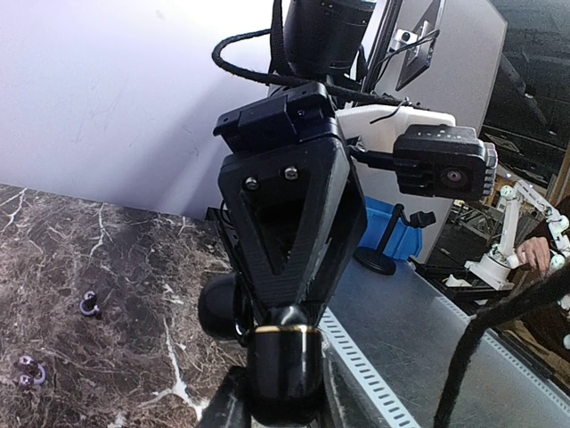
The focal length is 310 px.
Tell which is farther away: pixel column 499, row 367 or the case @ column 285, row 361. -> Pixel column 499, row 367
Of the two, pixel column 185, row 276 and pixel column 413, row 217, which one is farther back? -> Pixel column 413, row 217
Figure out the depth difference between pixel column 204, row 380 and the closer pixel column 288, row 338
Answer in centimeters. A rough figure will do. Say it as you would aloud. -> Nineteen centimetres
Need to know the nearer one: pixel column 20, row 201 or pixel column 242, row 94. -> Pixel column 20, row 201
